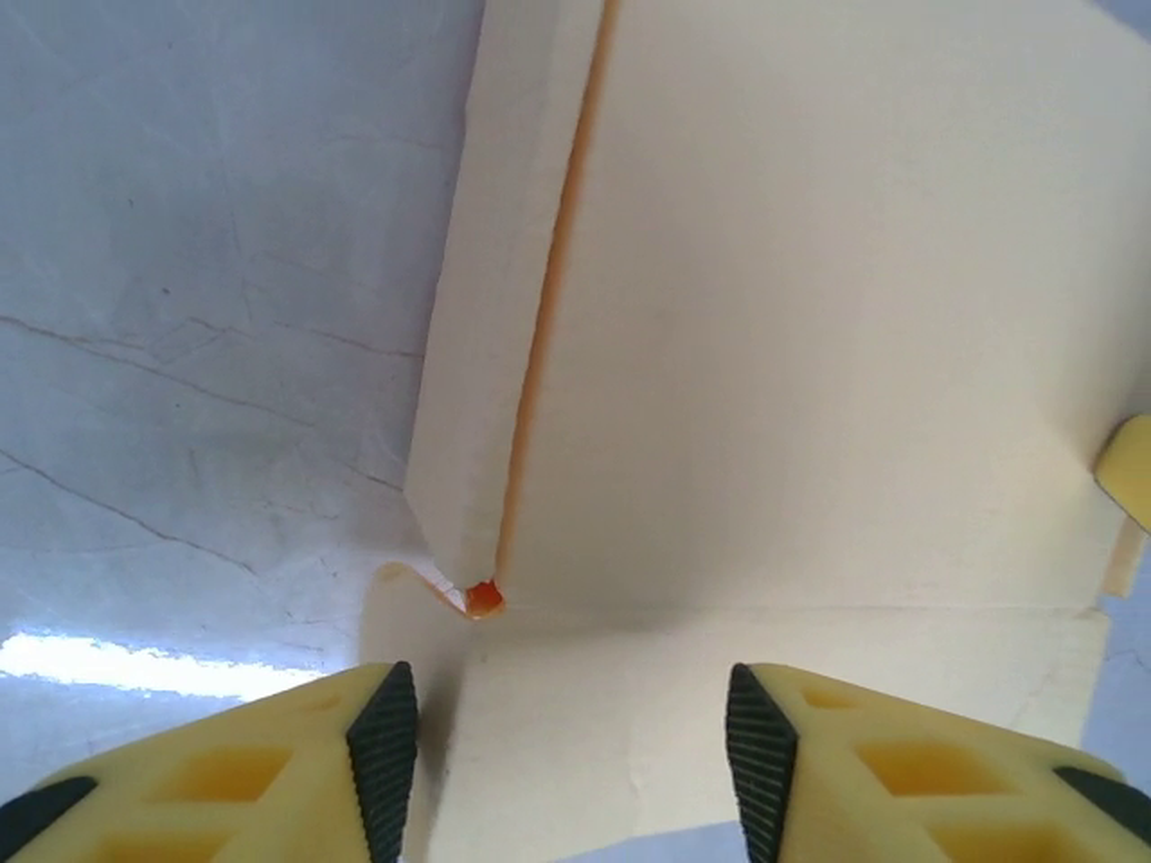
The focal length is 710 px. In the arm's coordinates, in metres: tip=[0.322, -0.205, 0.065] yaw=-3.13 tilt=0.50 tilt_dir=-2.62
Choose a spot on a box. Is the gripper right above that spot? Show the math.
Box: at (811, 360)
Going straight down, the gripper lands at: (571, 701)
Error right in the picture ≈ 0.036 m
Error up in the picture ≈ 0.043 m
Picture right, in the arm's axes = (cos(yaw), sin(yaw)) = (cos(-3.13), sin(-3.13)) = (-1.000, -0.012)
Picture up, in the arm's axes = (-sin(yaw), cos(yaw)) = (0.012, -1.000)
Move = error right × picture right + error up × picture up = 0.036 × (-1.000, -0.012) + 0.043 × (0.012, -1.000) = (-0.035, -0.043) m
Target = tip + move = (0.322, -0.205) + (-0.035, -0.043) = (0.287, -0.248) m
Distance to move = √((-0.035)² + (-0.043)²) = 0.055 m
Lined up (within 0.02 m)? 0.055 ≥ 0.02, so no
